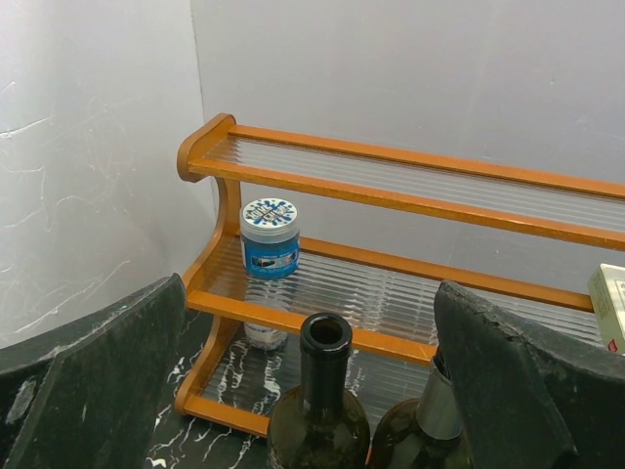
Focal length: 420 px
Ignore everything else; how wide is the blue-lidded jar @ (270, 229)?

About 6.0 cm, judging by the image.

I'm curious how long the blue-lidded jar @ (270, 229) is.

Best guess, 8.7 cm.

i need the depth for the rack @ (370, 285)

47.2 cm from the camera.

Does the dark bottle @ (318, 427) or the blue-lidded jar @ (270, 229) sit farther from the camera?

The blue-lidded jar sits farther back.

